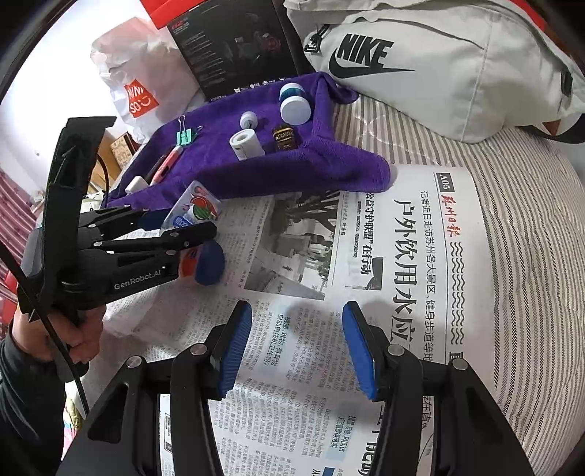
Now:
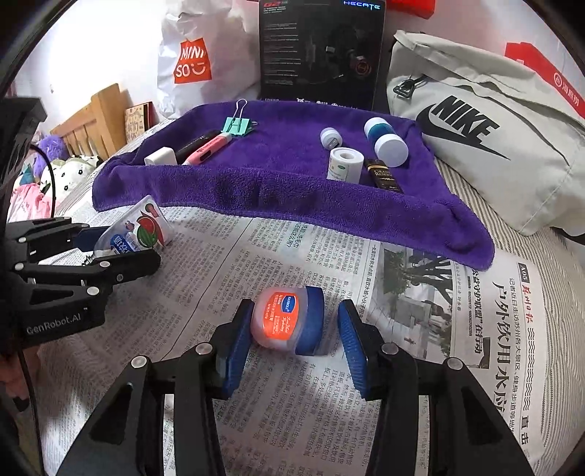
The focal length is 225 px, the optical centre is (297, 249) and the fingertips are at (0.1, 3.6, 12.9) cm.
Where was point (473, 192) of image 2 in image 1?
[399, 115]
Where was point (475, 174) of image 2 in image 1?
[391, 98]
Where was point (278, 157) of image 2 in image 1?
[212, 153]
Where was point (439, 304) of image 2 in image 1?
[319, 233]
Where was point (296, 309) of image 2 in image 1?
[196, 258]
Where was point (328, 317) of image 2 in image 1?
[229, 260]
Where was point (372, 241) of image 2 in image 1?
[266, 197]
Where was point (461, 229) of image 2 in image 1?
[334, 163]
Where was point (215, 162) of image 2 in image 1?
[171, 174]
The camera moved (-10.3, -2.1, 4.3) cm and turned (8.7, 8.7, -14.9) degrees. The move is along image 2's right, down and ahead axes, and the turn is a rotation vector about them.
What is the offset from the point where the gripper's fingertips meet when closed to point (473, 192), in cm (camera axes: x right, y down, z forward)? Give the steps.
Same point in image 1: (399, 115)
Lens distortion: too large to triangulate
Estimated depth ≈ 21.5 cm
Right of the camera ≈ 22.4 cm
Down from the camera ≈ -7.3 cm
From the fingertips = (right, down, depth) - fingertips = (22.4, -7.3, 21.5) - (0.1, 3.6, 12.9) = (22.3, -10.9, 8.6) cm
Between the fingers? no
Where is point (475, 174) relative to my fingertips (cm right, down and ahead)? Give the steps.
Same point in image 1: (391, 98)
Lens distortion: too large to triangulate
Estimated depth ≈ 20.2 cm
Right of the camera ≈ 22.0 cm
Down from the camera ≈ -9.2 cm
From the fingertips = (right, down, depth) - fingertips = (22.0, -9.2, 20.2) - (0.1, 3.6, 12.9) = (21.9, -12.8, 7.3) cm
Between the fingers? no
